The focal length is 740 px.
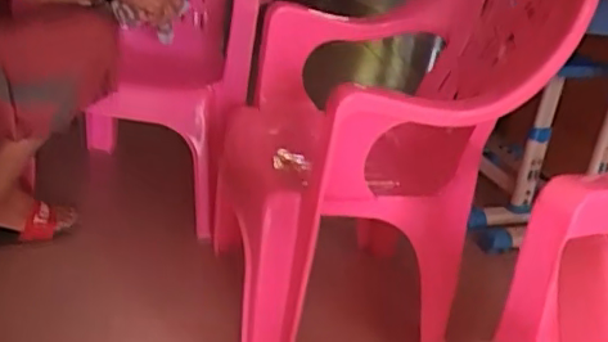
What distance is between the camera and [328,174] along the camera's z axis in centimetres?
103.5

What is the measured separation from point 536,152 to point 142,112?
871mm

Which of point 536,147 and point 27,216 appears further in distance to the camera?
point 536,147

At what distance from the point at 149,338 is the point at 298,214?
1.372 feet

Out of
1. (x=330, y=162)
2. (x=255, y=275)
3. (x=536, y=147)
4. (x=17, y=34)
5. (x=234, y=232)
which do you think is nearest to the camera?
(x=330, y=162)

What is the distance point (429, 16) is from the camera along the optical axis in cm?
134.0

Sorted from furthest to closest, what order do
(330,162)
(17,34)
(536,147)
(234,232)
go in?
1. (536,147)
2. (234,232)
3. (17,34)
4. (330,162)

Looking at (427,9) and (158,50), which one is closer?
(427,9)

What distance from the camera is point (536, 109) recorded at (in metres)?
1.678

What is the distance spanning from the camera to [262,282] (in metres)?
1.151

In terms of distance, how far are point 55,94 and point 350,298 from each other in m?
0.644

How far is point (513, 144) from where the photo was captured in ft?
6.271

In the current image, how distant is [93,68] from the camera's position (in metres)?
1.453

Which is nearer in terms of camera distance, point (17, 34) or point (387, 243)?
point (17, 34)

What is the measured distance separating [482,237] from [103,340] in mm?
809

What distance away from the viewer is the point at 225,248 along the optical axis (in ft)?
4.799

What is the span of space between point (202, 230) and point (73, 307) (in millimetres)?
295

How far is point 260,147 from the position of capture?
1.314 meters

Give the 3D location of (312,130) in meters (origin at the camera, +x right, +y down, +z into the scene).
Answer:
(0.017, -0.074, 1.340)

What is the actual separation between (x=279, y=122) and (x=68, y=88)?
0.387 meters

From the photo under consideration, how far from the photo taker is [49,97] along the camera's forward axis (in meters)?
1.333

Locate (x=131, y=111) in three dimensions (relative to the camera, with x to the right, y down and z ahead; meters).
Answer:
(-0.337, -0.117, 1.451)

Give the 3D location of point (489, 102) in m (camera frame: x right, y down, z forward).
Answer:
(0.254, -0.094, 1.004)
